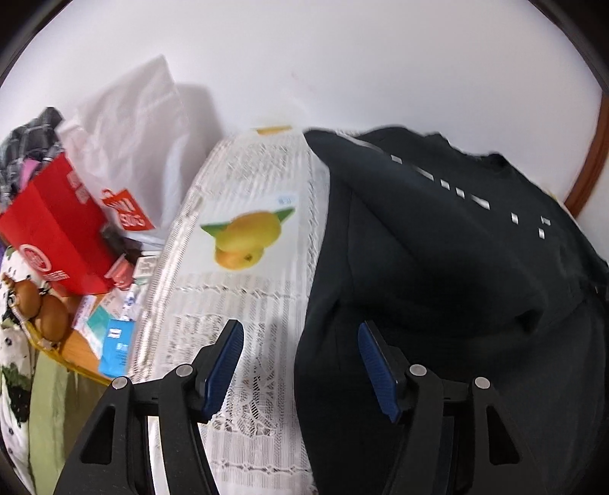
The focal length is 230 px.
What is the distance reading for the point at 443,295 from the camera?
5.50 inches

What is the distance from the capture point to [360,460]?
9.1 centimetres

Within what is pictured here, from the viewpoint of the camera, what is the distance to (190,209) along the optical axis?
21.5cm

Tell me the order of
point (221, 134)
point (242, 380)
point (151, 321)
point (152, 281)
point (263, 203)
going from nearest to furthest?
1. point (242, 380)
2. point (151, 321)
3. point (152, 281)
4. point (263, 203)
5. point (221, 134)

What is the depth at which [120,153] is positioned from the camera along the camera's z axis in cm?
21.8

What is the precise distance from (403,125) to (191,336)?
0.426 m

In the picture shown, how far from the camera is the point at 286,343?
0.137m

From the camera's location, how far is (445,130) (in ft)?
1.046

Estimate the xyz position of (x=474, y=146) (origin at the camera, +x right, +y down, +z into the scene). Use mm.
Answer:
(348, -237, 329)

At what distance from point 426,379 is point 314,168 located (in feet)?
0.790

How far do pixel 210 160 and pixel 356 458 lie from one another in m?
0.343

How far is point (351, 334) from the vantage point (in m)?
0.135

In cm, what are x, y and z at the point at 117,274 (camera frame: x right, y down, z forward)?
(-33.4, 2.0, 32.3)

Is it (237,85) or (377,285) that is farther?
(237,85)

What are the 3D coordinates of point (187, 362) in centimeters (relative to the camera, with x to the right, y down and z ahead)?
(-7.4, 6.4, 12.7)

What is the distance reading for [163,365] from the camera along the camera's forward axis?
0.124m

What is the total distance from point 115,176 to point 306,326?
1.077 feet

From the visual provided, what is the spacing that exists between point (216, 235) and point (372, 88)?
32.9 cm

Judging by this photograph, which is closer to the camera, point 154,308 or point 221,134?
point 154,308

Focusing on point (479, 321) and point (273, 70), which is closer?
point (479, 321)

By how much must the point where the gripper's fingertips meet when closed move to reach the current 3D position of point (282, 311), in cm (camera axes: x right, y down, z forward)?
(-1.3, -0.3, 1.9)

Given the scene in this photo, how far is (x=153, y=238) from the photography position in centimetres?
34.1

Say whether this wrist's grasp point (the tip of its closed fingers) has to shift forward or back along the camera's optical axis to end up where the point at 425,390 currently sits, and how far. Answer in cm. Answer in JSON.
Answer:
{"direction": "back", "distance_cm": 7.0}

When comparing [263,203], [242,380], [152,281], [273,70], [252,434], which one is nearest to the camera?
[252,434]

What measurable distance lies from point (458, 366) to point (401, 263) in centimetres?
8.3

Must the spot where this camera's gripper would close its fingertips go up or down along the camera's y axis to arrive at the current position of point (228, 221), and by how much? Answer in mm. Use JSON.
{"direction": "up", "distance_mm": 72}

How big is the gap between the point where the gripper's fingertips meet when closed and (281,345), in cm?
2.1
